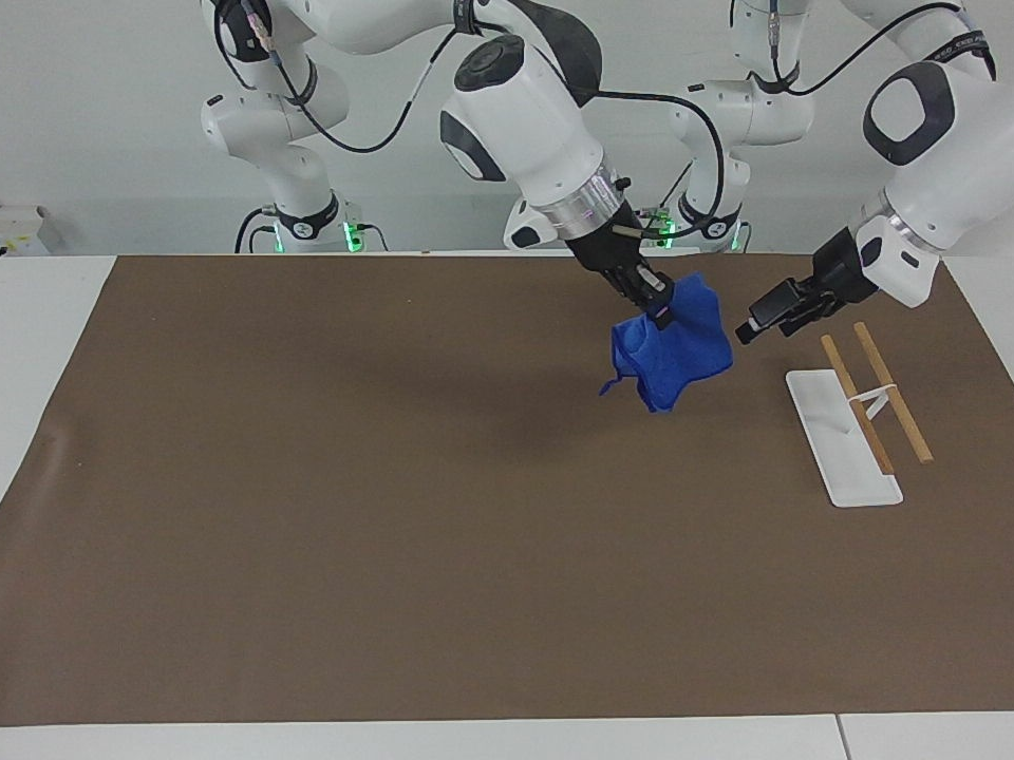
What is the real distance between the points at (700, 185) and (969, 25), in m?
0.572
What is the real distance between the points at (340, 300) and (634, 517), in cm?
64.0
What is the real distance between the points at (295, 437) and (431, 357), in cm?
25.6
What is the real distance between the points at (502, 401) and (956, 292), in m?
0.883
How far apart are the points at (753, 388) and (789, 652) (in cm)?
41.4
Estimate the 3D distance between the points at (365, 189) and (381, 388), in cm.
100.1
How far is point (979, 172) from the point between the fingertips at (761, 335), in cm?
28.8
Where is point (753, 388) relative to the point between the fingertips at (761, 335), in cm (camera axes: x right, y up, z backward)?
8.9, -7.0, -26.5
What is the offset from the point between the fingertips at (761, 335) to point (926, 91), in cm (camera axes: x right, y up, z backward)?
7.5, 21.1, 20.5
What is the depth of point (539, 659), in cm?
82.2
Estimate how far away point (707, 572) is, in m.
0.891
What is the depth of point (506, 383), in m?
1.072
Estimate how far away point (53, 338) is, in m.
1.104
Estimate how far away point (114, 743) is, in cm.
76.1
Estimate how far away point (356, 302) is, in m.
1.169
